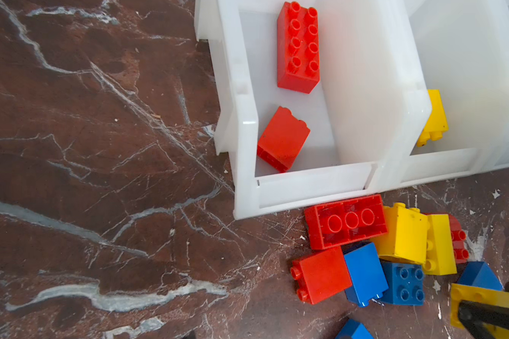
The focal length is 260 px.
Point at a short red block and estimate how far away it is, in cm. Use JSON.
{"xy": [282, 138], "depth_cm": 20.2}
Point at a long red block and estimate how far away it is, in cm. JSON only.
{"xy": [297, 45], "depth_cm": 21.4}
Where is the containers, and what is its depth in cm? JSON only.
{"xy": [369, 77], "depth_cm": 18.9}
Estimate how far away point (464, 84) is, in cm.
24.0
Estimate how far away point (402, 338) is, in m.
0.230
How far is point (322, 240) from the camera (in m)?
0.205
